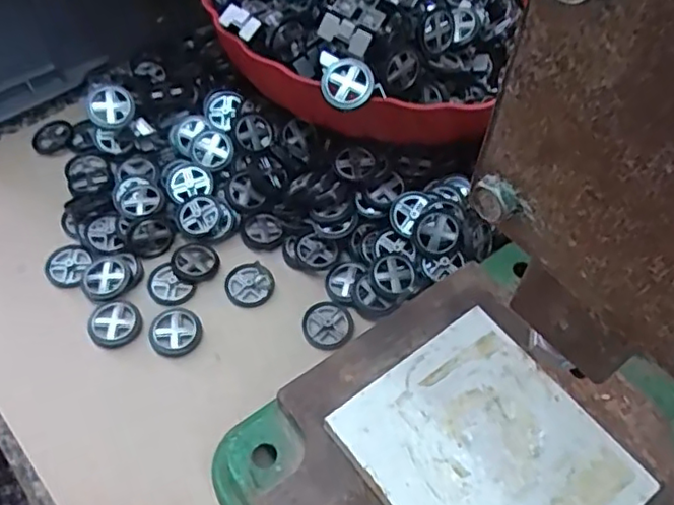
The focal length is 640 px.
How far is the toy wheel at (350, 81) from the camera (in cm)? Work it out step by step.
Opposite edges: (320, 84), (375, 84)
Real size ≈ 2.9 cm
Size in pixels = 375 - 320 = 55 px
Distance = focal length * real size / size in pixels = 640 * 2.9 / 55 = 33.7 cm
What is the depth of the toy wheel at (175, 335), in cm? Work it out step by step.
Opposite edges: (148, 332), (202, 332)
Real size ≈ 2.9 cm
Size in pixels = 202 - 148 = 54 px
Distance = focal length * real size / size in pixels = 640 * 2.9 / 54 = 34.4 cm
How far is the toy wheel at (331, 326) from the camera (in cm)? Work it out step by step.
Opposite edges: (302, 326), (354, 326)
Real size ≈ 2.9 cm
Size in pixels = 354 - 302 = 52 px
Distance = focal length * real size / size in pixels = 640 * 2.9 / 52 = 35.7 cm
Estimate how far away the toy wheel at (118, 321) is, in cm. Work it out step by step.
Opposite edges: (87, 325), (142, 325)
Real size ≈ 3.0 cm
Size in pixels = 142 - 87 = 55 px
Distance = focal length * real size / size in pixels = 640 * 3.0 / 55 = 34.9 cm
